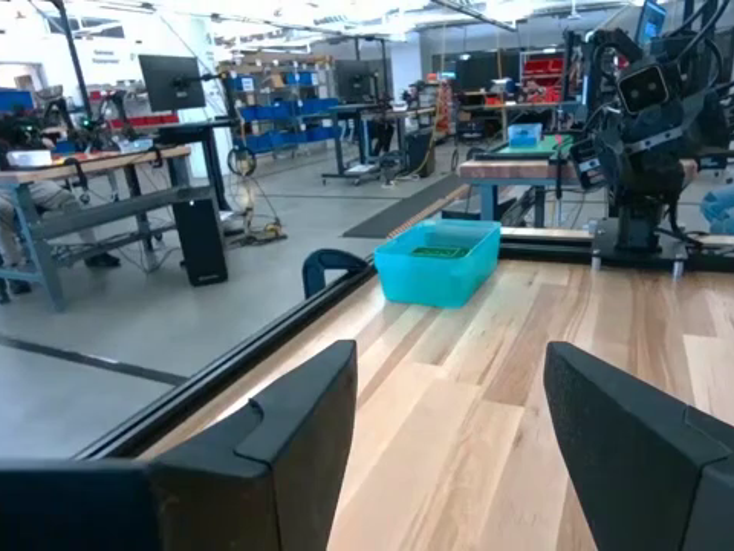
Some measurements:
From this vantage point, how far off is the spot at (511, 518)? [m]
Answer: 0.305 m
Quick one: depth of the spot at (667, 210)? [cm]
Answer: 67.3 cm
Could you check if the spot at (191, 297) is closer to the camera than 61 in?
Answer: Nope
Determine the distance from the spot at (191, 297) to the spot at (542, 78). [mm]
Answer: 3821 mm
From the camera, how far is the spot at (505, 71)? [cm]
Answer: 496.7 cm
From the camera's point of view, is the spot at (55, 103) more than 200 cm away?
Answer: Yep
